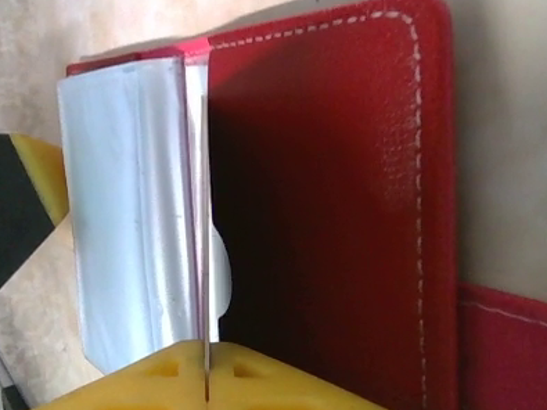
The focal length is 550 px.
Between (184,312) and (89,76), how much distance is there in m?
0.072

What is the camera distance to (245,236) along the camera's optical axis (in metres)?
0.115

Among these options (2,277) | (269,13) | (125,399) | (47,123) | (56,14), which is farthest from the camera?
(47,123)

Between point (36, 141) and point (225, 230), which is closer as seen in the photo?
point (225, 230)

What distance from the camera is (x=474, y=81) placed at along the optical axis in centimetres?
7.7

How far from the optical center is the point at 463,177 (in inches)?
3.19

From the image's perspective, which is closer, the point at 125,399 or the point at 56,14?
the point at 125,399

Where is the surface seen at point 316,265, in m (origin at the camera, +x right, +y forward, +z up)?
(0.007, 0.101, -0.011)

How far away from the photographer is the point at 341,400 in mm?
73

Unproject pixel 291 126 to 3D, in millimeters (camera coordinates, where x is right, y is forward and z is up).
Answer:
(3, 100, 14)

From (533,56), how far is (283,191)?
0.049 meters

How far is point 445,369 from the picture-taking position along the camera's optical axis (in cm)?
8.4

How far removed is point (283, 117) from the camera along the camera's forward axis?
101 millimetres

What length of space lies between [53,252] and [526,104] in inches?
9.40

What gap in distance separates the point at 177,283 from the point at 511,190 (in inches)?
3.09

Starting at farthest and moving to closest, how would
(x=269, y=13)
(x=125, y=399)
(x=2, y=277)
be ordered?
(x=2, y=277) → (x=269, y=13) → (x=125, y=399)

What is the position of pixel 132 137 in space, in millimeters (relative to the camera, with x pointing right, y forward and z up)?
(-36, 135, 17)

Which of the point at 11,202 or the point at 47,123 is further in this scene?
the point at 47,123

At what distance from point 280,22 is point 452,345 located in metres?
0.060

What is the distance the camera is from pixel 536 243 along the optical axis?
7.5cm

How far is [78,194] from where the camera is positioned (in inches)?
6.46

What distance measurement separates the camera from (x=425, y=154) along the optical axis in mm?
80
